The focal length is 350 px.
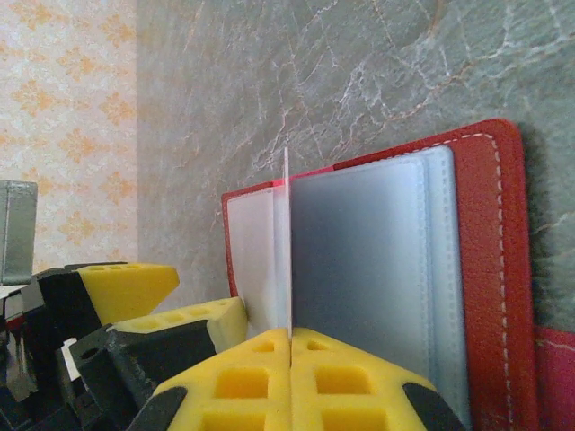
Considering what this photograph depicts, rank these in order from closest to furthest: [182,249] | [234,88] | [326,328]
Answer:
1. [326,328]
2. [234,88]
3. [182,249]

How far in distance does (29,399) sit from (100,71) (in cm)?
63.0

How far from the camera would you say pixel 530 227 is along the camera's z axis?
6.8 centimetres

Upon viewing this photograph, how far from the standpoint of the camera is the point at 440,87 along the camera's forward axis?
8.6 cm

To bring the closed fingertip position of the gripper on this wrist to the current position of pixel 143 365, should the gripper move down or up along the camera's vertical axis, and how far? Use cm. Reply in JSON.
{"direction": "down", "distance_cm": 2.0}

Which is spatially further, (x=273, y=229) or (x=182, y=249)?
(x=182, y=249)

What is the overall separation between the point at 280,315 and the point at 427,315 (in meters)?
0.07

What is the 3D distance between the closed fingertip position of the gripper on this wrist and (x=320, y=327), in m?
0.03

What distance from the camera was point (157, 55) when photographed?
0.43 metres

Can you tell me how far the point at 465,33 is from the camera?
8.0 cm

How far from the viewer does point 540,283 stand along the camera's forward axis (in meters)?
0.07

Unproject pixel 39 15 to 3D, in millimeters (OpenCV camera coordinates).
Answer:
(-415, -325, 576)

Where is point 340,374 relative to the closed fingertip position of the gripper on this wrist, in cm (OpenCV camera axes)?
(1.0, -0.2, -2.2)

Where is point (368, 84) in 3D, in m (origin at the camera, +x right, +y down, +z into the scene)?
(0.024, -0.039, 0.108)

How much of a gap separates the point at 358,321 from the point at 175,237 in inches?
11.16

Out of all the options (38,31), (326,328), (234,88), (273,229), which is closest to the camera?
(326,328)

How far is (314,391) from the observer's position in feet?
0.20

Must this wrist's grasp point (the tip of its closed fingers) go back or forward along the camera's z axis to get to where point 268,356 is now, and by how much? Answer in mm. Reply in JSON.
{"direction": "back", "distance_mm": 18}

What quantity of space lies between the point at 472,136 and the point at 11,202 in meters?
0.16

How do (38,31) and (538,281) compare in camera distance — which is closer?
(538,281)

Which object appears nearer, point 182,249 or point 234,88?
point 234,88

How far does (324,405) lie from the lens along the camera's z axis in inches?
2.28

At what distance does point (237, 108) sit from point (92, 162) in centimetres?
52.0

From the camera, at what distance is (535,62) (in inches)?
2.65

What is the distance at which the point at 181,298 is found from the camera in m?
0.33

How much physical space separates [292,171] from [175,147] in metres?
0.23

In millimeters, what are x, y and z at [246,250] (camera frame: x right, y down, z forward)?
(-22, 19, 176)
